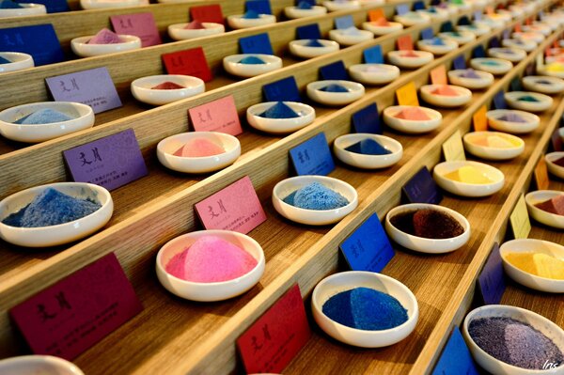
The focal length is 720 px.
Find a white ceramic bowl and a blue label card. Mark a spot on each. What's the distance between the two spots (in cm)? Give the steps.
White ceramic bowl: at (210, 288), depth ~ 52.5 cm
Blue label card: at (492, 278), depth ~ 67.4 cm
Difference across the image ~ 24.8 cm
Depth difference = 67.4 - 52.5 = 14.9 cm
Distance = sqrt(difference across the image**2 + depth difference**2) = sqrt(24.8**2 + 14.9**2) = 28.9 cm
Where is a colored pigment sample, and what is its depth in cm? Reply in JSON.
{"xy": [211, 261], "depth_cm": 54.1}
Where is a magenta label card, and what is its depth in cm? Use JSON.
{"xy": [78, 309], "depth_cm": 50.0}
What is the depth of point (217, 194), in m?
0.62
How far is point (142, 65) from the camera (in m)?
0.74
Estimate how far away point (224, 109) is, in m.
0.74
